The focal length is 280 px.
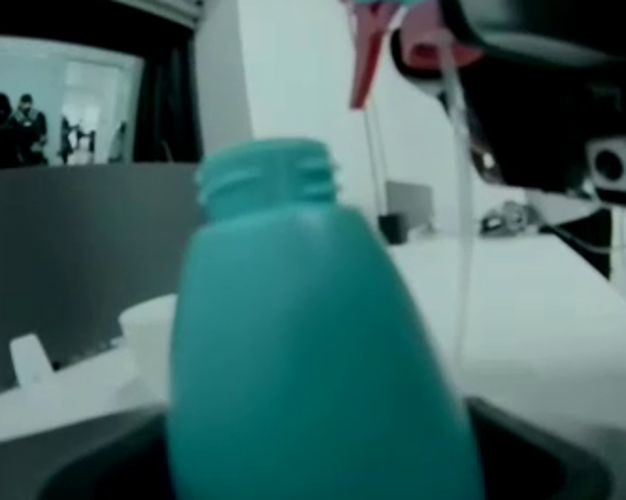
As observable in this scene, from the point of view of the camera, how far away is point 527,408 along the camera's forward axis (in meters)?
0.129

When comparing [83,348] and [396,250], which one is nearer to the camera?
[83,348]

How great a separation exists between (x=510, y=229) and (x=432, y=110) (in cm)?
128.1

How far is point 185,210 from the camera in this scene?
433 mm

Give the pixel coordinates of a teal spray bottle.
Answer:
(315, 478)

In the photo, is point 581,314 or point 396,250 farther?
point 396,250

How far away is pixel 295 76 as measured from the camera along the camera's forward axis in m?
1.028

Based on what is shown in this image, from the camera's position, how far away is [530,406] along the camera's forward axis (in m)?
0.130

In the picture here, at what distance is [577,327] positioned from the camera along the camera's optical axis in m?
0.196

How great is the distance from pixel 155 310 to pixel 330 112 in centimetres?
128.1

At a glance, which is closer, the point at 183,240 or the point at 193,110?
the point at 183,240

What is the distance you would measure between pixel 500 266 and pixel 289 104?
2.899ft

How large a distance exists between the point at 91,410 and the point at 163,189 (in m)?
0.311

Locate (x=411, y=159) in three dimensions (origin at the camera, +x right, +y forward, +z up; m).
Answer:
(0.682, 1.863, 0.639)

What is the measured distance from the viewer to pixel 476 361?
0.636 ft

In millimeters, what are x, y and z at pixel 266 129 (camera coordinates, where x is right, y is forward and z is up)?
(-150, 870, 385)

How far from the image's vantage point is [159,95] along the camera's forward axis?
0.931 m

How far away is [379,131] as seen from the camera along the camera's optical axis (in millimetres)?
1683
